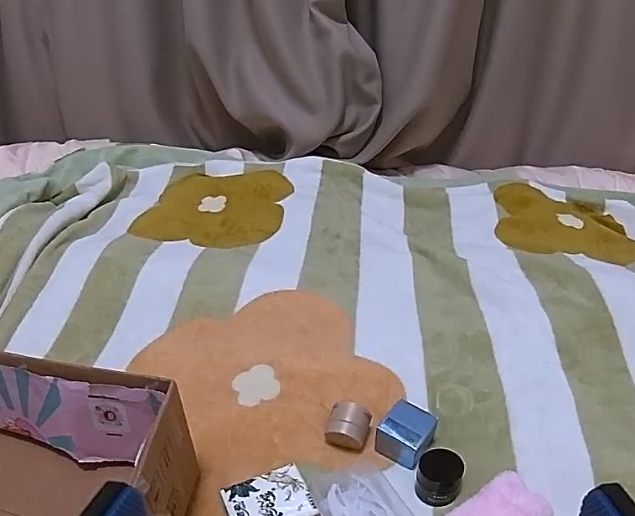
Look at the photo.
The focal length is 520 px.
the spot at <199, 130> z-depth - 1.148 m
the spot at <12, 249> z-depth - 0.647 m
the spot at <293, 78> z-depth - 0.945 m
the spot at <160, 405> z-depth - 0.336 m
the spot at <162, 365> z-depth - 0.491 m
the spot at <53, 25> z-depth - 1.011 m
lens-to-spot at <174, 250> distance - 0.678 m
